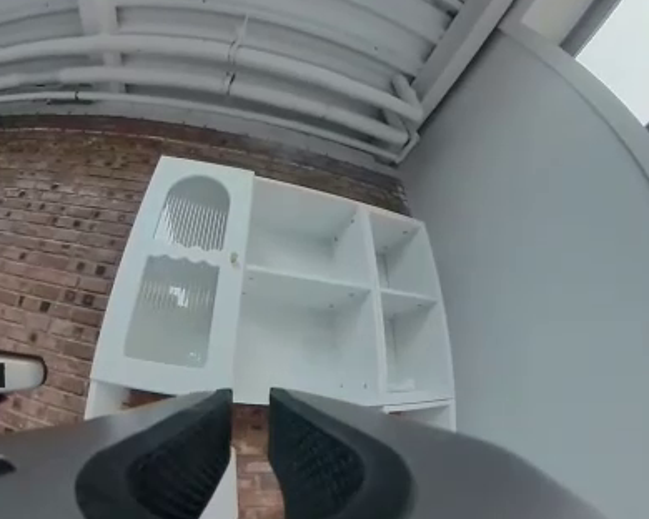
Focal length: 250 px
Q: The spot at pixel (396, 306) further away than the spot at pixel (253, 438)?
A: Yep
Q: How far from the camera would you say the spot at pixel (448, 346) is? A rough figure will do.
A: 83 cm
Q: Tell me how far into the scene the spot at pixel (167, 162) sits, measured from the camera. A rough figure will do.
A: 63 cm
